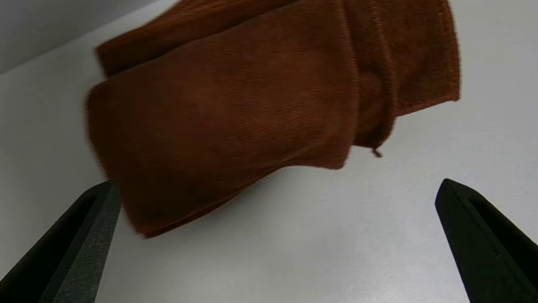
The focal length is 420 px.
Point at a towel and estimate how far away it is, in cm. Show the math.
Location: (244, 104)
Edges: (90, 141), (451, 11)
Apparent size = √((451 − 90)² + (141 − 11)²) = 384 px
Physical size ≈ 15.9 cm
Depth = focal length × physical size ÷ apparent size = 420 × 15.9 ÷ 384 = 17.4 cm
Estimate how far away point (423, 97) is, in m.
0.18
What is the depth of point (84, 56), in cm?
25.5
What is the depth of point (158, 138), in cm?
17.7
